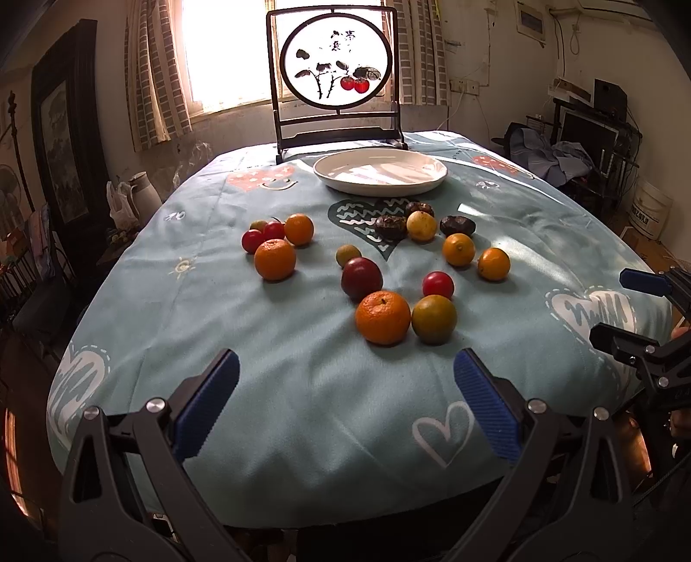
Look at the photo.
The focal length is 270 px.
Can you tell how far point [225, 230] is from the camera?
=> Depth: 14.6 inches.
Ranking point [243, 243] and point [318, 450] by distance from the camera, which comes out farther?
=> Farther: point [243, 243]
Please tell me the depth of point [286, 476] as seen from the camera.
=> It's about 4.9 inches away.
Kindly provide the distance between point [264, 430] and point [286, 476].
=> The distance is about 1.4 inches.
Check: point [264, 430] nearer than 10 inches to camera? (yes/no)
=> Yes
